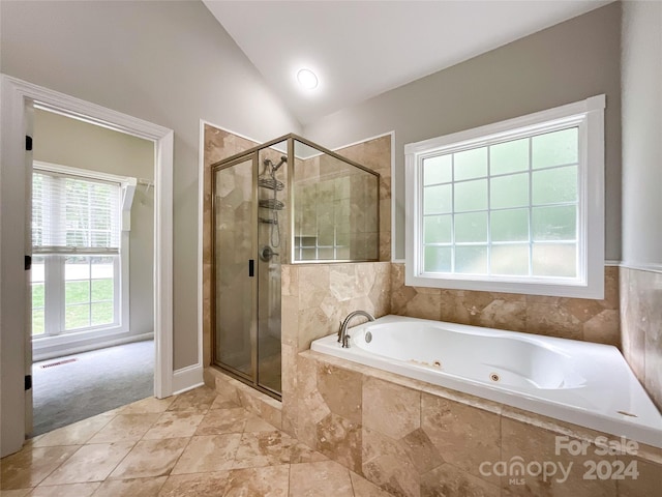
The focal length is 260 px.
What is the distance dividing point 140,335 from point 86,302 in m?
0.73

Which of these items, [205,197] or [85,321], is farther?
[85,321]

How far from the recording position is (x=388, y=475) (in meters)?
1.18

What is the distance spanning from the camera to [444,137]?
86.7 inches

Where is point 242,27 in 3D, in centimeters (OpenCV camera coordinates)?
(-79, -198, 235)

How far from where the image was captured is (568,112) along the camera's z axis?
5.57ft

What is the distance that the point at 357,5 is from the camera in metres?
1.93

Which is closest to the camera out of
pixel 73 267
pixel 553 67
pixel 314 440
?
pixel 314 440

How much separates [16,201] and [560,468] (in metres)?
2.73

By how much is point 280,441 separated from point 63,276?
10.4ft

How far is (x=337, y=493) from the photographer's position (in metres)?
1.18

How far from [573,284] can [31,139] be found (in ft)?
11.4

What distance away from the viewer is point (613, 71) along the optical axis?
1.58 metres

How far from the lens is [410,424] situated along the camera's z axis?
1.12 metres

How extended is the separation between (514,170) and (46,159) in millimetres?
4485

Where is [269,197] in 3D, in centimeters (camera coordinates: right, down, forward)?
(-47, -39, 201)

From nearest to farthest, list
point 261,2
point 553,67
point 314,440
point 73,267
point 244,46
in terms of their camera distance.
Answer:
point 314,440 < point 553,67 < point 261,2 < point 244,46 < point 73,267

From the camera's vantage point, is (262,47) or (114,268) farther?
(114,268)

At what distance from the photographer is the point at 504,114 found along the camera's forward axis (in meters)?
1.95

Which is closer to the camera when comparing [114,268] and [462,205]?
[462,205]

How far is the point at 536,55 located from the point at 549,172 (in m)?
0.81

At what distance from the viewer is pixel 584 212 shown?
1.69m

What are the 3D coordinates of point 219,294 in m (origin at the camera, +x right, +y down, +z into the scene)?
(-0.98, 0.41, 2.31)
